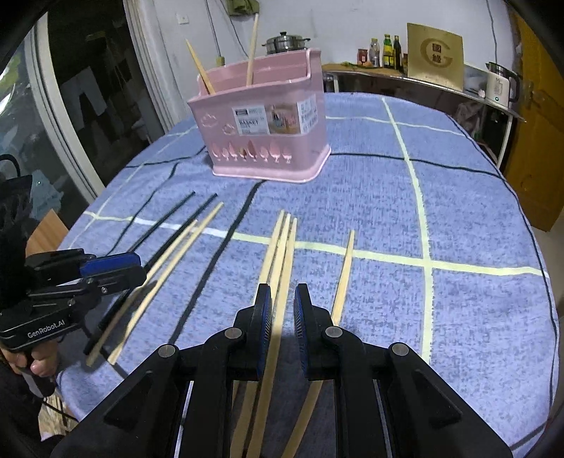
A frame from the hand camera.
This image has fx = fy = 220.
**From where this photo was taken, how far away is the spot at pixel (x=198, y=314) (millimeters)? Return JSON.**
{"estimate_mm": 145}

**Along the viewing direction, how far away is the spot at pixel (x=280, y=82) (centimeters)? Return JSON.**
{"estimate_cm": 15.3}

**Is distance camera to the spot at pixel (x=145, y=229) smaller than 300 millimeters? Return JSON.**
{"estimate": true}

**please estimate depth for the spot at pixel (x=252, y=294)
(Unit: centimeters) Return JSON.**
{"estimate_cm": 15.0}

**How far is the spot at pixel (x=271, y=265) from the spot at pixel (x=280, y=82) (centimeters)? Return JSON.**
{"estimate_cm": 15.6}

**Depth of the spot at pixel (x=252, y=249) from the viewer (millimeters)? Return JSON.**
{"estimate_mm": 178}

